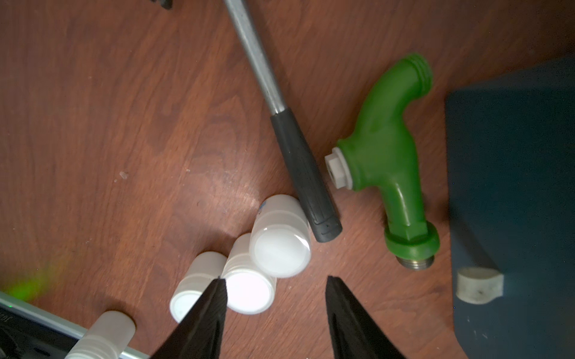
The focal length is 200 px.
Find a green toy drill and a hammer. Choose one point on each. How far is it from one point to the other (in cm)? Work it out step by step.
Green toy drill: at (382, 161), depth ≈ 10.3 cm
Hammer: at (298, 167), depth ≈ 11.5 cm
Offset across the image ≈ 4.2 cm
Depth offset = 11.5 - 10.3 = 1.2 cm
Distance = sqrt(offset across the image^2 + depth offset^2) = sqrt(4.2^2 + 1.2^2) = 4.4 cm
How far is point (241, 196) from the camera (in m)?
0.135
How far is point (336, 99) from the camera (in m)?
0.114
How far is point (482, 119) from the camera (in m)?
0.090
